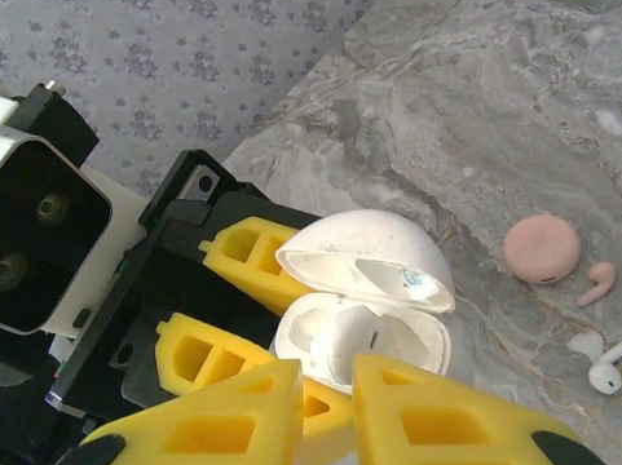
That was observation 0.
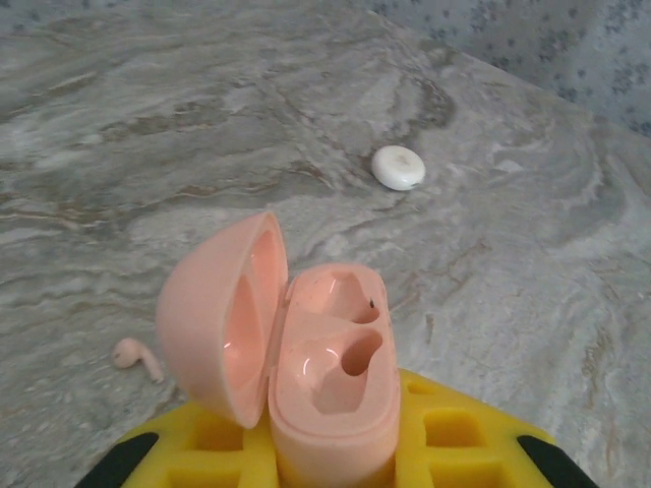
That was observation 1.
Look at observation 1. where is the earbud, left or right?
left
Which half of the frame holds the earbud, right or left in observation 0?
right
